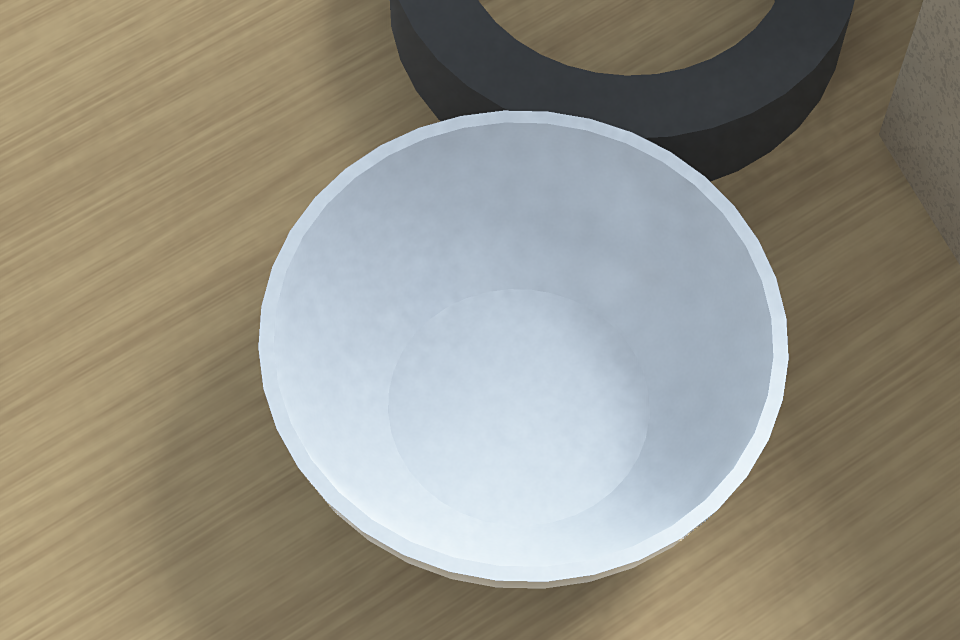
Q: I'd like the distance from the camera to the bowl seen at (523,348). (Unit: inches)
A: 18.0 inches
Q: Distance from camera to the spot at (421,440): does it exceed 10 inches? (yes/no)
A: yes
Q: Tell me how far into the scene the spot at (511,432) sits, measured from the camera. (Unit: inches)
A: 17.6 inches
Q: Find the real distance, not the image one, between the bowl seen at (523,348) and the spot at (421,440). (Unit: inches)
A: 1.2 inches
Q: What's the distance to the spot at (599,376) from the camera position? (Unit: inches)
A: 17.9 inches
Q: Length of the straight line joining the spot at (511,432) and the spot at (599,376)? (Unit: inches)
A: 0.9 inches
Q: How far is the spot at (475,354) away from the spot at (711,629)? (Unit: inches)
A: 3.1 inches
